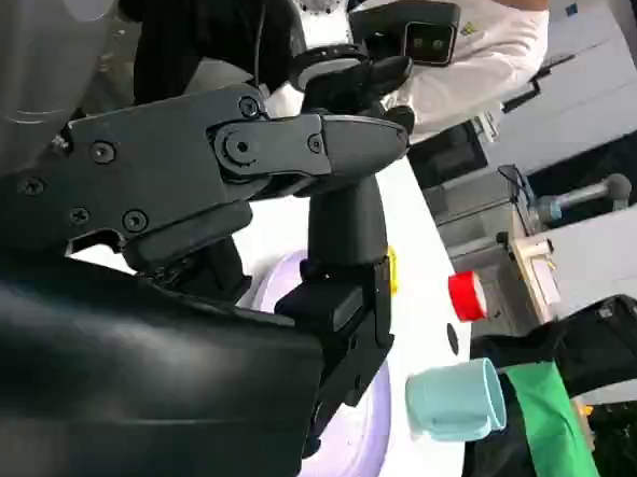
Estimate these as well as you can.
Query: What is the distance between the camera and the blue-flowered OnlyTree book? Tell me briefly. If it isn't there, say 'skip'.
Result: skip
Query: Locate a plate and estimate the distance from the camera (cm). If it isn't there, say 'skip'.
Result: (355,449), 34.1 centimeters
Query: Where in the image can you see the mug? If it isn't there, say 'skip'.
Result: (456,396)
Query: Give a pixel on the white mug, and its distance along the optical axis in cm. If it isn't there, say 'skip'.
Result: skip
